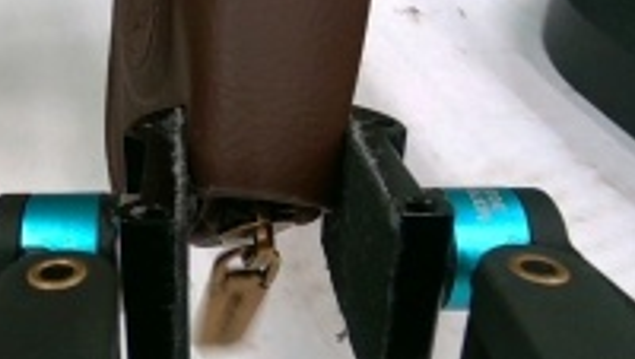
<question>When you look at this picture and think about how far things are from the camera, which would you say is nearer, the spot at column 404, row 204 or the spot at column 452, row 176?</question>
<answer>spot at column 404, row 204</answer>
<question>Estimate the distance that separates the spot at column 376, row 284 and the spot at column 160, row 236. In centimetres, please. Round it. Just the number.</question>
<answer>3</answer>
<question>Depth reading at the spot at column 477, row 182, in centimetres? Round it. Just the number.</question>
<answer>26</answer>
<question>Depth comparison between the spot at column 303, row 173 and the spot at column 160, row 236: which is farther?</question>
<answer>spot at column 303, row 173</answer>
